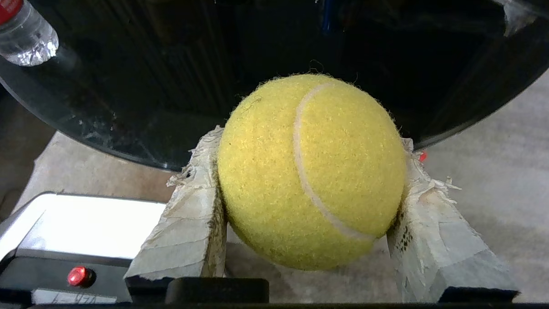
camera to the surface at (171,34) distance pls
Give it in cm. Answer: The surface at (171,34) sits about 38.1 cm away.
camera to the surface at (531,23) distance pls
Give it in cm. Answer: The surface at (531,23) sits about 34.8 cm away.
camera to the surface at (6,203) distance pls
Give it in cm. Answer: The surface at (6,203) sits about 76.8 cm away.
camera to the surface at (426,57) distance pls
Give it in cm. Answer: The surface at (426,57) sits about 34.0 cm away.
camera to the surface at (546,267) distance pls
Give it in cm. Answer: The surface at (546,267) sits about 61.6 cm away.
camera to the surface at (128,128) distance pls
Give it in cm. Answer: The surface at (128,128) sits about 32.2 cm away.
